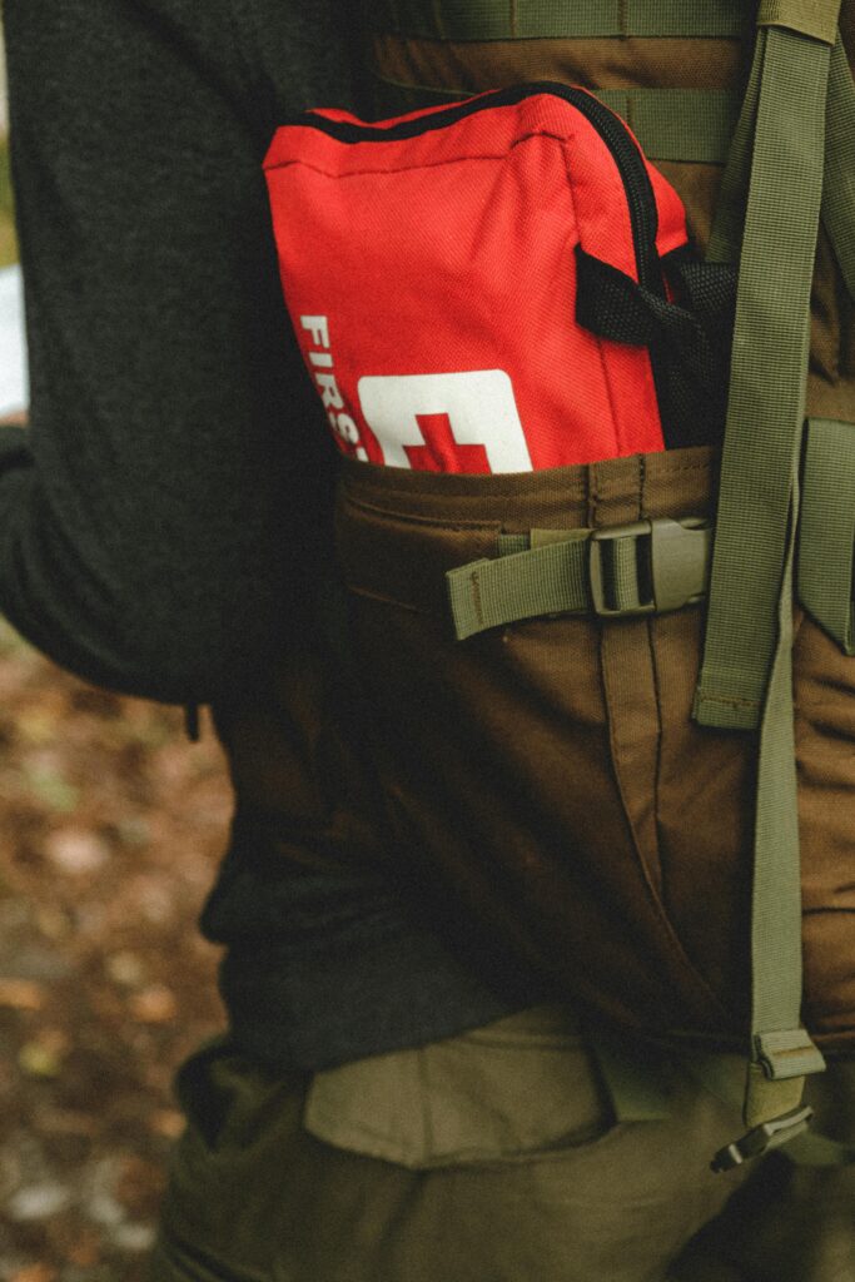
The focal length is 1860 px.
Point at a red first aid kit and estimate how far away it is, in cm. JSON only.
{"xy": [491, 283], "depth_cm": 61.1}
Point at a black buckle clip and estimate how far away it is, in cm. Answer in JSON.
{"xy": [762, 1138], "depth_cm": 67.1}
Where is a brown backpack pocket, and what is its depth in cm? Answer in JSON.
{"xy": [553, 741], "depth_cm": 66.4}
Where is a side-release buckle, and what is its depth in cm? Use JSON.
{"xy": [649, 566], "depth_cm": 63.5}
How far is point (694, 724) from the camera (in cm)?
65.3
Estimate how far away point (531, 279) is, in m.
0.613
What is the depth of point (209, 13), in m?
0.654
